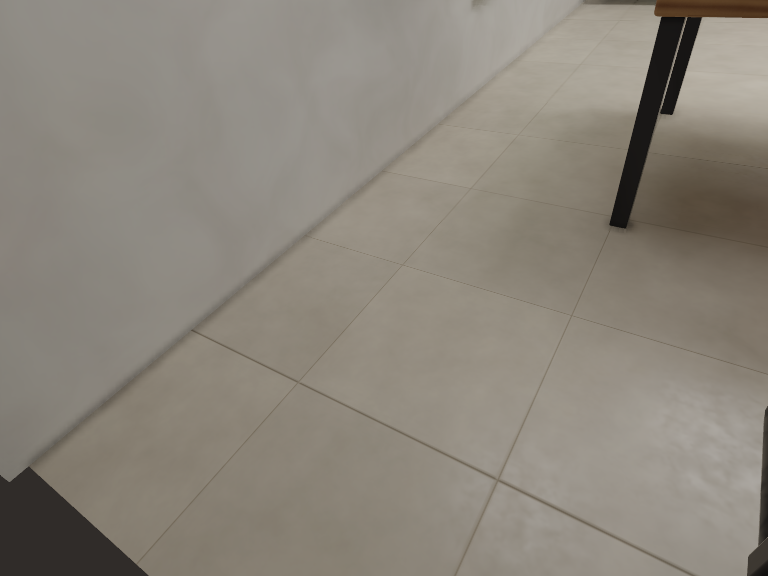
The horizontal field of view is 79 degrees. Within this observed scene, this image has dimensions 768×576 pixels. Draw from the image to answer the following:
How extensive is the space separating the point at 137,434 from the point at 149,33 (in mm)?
1045

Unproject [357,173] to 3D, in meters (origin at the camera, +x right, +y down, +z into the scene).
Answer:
(-0.120, -0.519, 2.126)

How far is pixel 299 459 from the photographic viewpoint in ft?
3.826

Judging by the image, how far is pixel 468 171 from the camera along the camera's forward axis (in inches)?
86.61

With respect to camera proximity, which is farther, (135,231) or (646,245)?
(646,245)

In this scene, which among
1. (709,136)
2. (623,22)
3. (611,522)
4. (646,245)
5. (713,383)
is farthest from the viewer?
(623,22)

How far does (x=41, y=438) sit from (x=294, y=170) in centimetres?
114.5

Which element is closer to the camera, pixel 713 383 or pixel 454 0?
pixel 713 383

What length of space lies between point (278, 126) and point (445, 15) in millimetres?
1311

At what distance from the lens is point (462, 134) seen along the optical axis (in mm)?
2518

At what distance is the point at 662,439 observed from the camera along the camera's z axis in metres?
1.110

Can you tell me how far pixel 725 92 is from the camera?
2585mm

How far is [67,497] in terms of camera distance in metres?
1.152

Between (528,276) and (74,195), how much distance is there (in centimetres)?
133.8

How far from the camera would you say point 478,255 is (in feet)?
5.616

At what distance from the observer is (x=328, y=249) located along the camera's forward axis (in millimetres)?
1836

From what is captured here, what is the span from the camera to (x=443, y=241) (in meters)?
1.799

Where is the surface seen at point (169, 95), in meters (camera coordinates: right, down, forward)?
(-0.581, -0.522, 1.271)

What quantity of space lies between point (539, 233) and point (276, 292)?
1002mm

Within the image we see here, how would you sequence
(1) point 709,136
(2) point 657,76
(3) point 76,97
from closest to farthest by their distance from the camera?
(3) point 76,97
(2) point 657,76
(1) point 709,136

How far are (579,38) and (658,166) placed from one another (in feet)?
6.988

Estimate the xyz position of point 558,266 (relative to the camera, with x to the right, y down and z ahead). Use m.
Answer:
(0.603, -0.074, 1.620)

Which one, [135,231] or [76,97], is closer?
[76,97]
